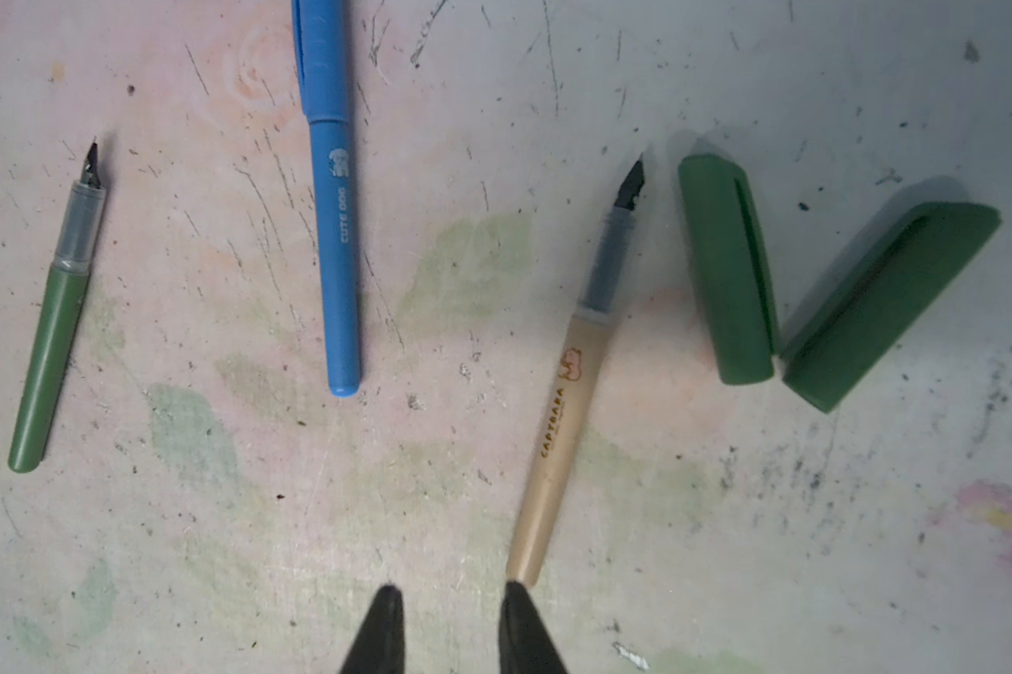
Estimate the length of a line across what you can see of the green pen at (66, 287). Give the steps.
Real size ≈ 11.5 cm
Edges: (20, 472), (97, 164)
Size in the image = sqrt((97 - 20)^2 + (472 - 164)^2) = 317 px
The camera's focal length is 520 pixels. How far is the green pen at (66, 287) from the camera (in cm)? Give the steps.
Distance from the camera = focal length * real size / size in the image = 520 * 11.5 / 317 = 18.9 cm
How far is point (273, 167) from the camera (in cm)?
17.7
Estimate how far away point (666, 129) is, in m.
0.147
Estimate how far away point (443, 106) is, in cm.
16.1
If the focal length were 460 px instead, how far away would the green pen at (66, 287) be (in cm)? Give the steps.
Distance from the camera = focal length * real size / size in the image = 460 * 11.5 / 317 = 16.7 cm
